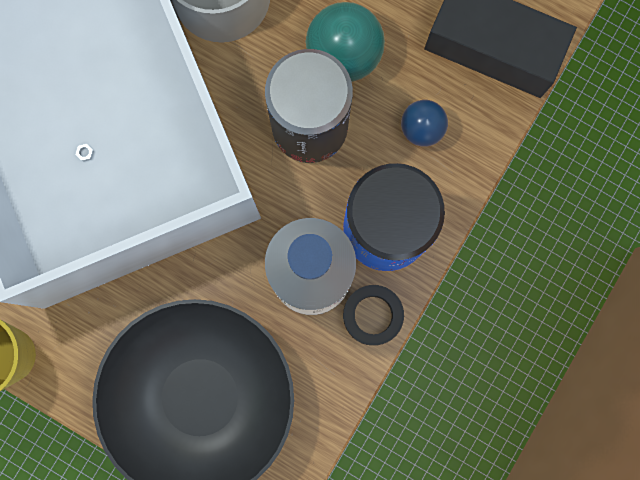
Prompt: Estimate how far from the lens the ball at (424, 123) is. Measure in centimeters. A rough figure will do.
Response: 82 cm

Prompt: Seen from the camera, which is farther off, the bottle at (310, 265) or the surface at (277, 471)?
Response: the surface at (277, 471)

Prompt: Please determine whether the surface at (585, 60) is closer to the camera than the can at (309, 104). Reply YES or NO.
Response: NO

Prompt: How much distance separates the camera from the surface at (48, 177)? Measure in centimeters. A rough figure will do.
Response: 85 cm

